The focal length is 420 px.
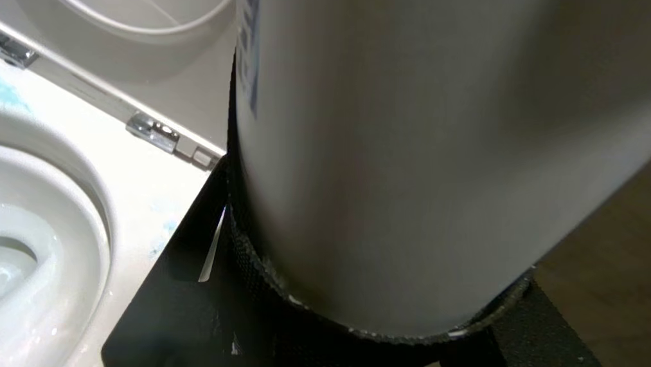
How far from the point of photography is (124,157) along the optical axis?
16.99 inches

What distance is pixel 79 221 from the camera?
0.46 metres

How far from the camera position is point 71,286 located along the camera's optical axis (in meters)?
0.45

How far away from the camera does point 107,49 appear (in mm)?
386

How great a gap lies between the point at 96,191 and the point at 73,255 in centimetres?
10.0

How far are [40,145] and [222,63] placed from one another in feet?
0.77

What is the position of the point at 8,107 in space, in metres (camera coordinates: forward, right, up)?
(0.394, -0.323, 0.078)

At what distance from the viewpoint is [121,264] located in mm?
382

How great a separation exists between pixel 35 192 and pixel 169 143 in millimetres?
179

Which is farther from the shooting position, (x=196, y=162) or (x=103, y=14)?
(x=196, y=162)

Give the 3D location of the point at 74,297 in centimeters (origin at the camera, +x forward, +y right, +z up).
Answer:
(43.7, -27.9, -12.7)

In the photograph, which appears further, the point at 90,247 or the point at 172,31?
the point at 90,247

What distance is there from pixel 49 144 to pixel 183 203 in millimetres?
161

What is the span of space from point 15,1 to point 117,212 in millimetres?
224

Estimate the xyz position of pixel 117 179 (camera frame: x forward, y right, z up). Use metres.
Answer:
(0.416, -0.217, 0.004)

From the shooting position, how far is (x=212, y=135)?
43.3 cm

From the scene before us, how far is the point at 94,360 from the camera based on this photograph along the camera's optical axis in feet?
1.10

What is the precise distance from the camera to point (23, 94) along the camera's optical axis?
0.41 metres

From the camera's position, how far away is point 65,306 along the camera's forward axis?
1.435ft

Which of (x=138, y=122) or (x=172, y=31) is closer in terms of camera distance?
(x=172, y=31)

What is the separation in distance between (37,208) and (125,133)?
15.9 cm
